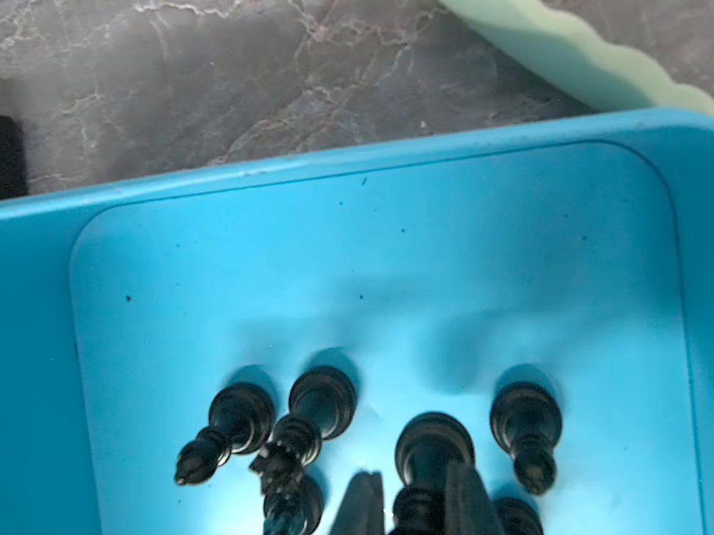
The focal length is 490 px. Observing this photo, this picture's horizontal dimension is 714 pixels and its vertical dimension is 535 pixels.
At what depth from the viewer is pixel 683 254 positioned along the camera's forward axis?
121 mm

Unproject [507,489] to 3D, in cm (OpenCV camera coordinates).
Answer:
(4.4, 5.9, 14.3)

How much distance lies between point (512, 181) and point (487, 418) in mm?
64

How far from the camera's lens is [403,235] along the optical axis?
0.139m

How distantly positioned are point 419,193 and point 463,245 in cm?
1.9

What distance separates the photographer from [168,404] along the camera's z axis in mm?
163

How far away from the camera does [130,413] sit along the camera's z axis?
0.166m

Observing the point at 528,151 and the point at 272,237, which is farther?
the point at 272,237

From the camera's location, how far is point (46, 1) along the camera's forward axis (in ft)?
0.519

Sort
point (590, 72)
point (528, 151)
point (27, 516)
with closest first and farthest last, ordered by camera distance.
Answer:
point (590, 72) < point (528, 151) < point (27, 516)

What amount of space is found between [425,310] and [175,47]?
106 mm

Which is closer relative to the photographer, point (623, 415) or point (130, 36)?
point (623, 415)

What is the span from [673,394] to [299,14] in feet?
0.479

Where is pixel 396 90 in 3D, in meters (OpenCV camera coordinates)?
(0.012, -0.048, 0.137)

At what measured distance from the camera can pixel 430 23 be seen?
0.132 m

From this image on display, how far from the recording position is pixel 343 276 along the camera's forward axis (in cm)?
14.5

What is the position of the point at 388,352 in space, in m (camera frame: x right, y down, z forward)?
(0.010, 0.023, 0.145)

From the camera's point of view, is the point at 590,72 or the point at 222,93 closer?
the point at 590,72

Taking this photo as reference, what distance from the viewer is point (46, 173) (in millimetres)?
166

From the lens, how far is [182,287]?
157mm

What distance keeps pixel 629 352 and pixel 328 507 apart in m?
0.098

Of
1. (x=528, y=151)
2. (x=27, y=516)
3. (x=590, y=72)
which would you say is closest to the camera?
(x=590, y=72)

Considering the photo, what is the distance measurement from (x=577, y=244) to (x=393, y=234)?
5.1cm
